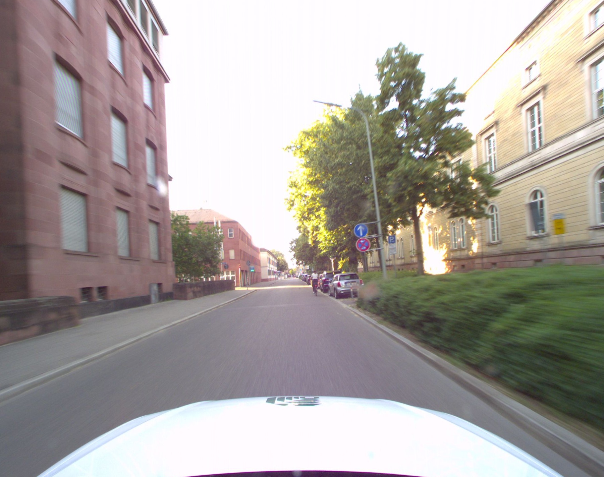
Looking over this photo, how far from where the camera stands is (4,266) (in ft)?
30.1

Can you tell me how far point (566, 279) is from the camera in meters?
5.10

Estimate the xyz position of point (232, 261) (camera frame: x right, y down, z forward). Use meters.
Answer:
(-10.08, 3.40, 46.02)

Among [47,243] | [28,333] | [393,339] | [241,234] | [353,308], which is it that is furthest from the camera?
[241,234]

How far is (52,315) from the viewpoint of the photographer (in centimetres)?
870

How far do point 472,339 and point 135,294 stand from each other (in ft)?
49.2

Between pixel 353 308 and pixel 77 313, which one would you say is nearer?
pixel 77 313

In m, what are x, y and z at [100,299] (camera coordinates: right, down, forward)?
(-8.42, 2.51, 13.01)

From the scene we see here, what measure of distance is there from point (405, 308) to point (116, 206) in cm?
1359

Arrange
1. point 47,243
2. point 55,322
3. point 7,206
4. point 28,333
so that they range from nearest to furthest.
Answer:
1. point 28,333
2. point 55,322
3. point 7,206
4. point 47,243

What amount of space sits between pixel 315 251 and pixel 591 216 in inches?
1241

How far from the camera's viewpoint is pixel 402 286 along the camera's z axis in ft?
29.6

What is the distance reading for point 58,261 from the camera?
10.4 metres

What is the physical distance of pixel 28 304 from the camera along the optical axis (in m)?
7.99

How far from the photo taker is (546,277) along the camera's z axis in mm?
5297

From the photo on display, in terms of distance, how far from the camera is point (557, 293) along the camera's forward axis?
15.1 feet

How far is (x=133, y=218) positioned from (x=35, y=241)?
6.74m

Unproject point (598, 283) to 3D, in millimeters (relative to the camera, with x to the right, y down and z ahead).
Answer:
(4140, 642, 4707)

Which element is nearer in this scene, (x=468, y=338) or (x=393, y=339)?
(x=468, y=338)

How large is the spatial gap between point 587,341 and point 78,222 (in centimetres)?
1483

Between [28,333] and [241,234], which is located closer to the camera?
[28,333]

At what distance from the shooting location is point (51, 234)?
408 inches

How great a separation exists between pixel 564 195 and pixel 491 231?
8186 millimetres
